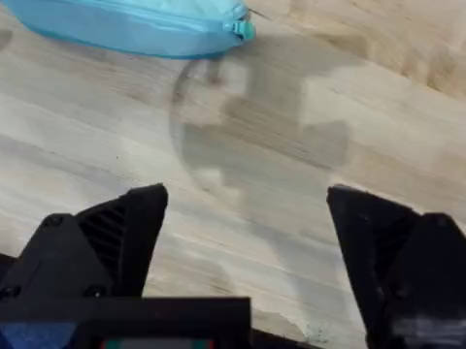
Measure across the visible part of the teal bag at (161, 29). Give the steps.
Real size ≈ 21.6 cm
Endpoints: (31, 29), (253, 29)
Apparent size = 253 - 31 = 222 px
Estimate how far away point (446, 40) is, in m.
0.402
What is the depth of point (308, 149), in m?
0.429
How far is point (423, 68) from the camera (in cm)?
40.9
